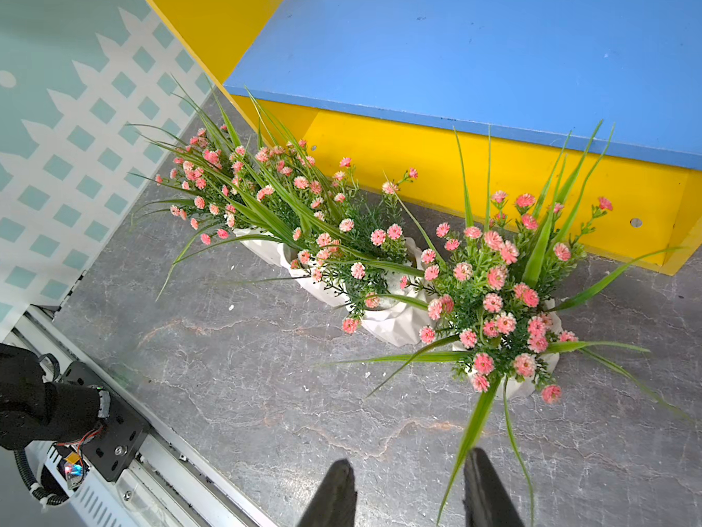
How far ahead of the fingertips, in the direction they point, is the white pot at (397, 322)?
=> 0.212 m
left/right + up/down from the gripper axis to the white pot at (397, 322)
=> left 0.006 m, down 0.082 m
